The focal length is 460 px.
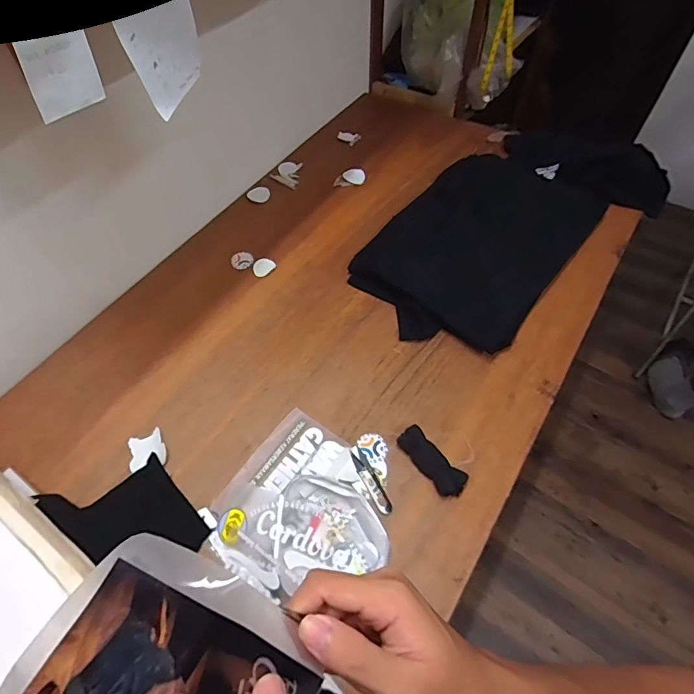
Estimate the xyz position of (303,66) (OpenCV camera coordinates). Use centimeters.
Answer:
(-14.2, -88.7, 141.3)

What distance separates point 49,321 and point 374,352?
2.312ft

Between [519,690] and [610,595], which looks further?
[610,595]

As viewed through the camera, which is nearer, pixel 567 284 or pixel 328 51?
pixel 567 284

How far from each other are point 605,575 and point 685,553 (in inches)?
11.05

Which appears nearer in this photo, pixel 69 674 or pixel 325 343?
pixel 69 674

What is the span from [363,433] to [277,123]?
1.14 meters

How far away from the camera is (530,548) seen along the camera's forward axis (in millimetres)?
1510

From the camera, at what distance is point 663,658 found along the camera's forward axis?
1.38 meters

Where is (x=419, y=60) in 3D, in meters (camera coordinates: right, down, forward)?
(0.213, -0.869, 1.390)

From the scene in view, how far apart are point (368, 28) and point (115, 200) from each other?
96.3 centimetres

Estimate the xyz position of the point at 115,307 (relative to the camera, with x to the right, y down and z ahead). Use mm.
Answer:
(-553, -95, 1040)

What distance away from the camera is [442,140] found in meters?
1.38

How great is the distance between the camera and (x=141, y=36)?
19.58 inches

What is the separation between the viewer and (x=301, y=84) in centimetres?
144.4

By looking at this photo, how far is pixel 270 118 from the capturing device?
1482 mm

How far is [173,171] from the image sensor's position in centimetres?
102.8

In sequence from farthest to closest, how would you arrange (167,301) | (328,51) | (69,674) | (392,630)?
(328,51) → (167,301) → (392,630) → (69,674)

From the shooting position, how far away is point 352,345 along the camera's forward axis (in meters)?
0.96

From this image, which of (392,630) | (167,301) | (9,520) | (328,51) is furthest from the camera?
(328,51)

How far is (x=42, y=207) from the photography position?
0.85m

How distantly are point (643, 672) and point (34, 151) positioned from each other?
109.0cm

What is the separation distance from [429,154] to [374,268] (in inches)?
20.52
